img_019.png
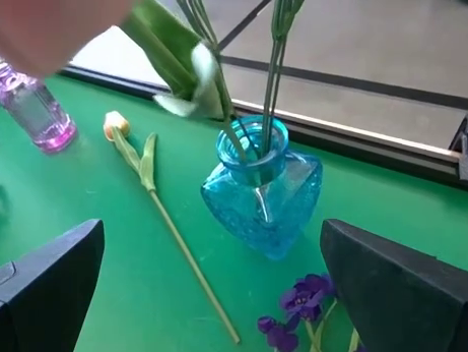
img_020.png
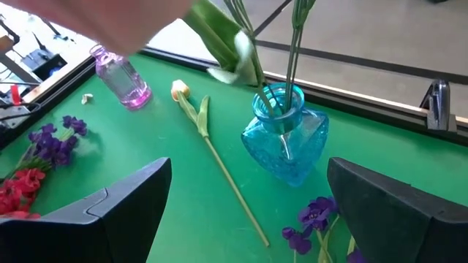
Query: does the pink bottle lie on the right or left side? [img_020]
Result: Left.
